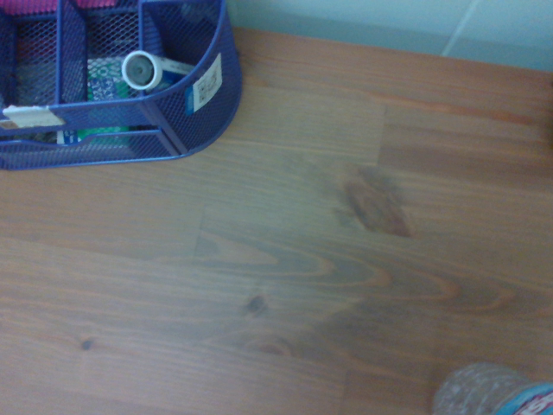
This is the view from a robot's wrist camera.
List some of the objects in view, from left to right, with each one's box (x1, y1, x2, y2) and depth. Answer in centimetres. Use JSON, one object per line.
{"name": "blue mesh desk organizer", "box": [0, 0, 242, 169], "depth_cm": 28.8}
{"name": "green packet", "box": [57, 58, 130, 146], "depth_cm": 35.7}
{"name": "white marker", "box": [122, 51, 194, 92], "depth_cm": 31.9}
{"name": "clear plastic bottle", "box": [433, 363, 553, 415], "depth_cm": 29.8}

